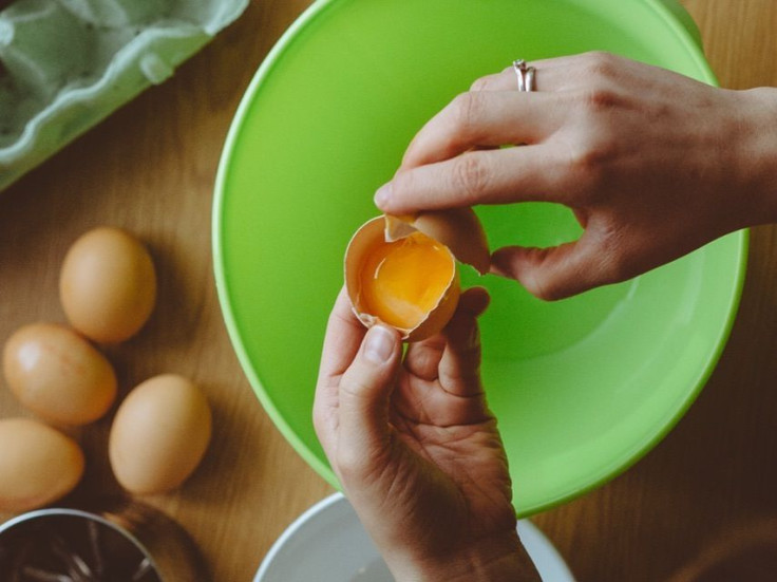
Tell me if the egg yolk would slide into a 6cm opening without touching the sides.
Yes
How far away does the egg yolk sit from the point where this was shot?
45.8cm
